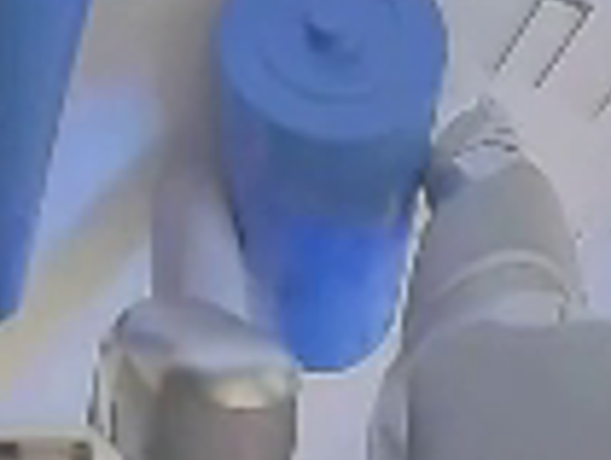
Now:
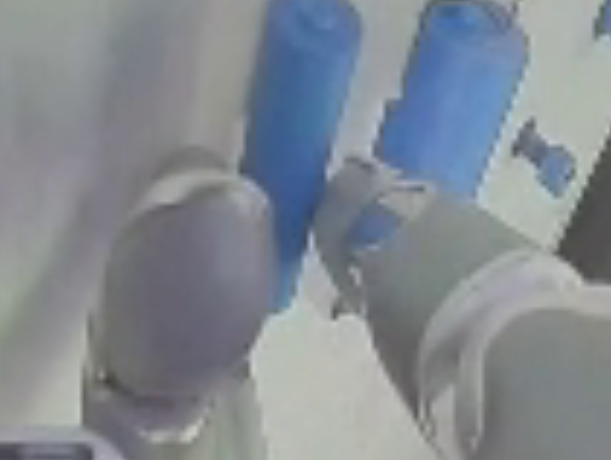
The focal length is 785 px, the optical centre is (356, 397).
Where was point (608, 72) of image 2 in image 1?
out of view
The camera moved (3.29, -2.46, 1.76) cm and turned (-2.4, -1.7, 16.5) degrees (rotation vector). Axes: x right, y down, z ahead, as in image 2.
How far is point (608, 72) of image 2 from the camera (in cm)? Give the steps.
In image 1: out of view, so can't triangulate
Estimated depth ~ 30.0 cm
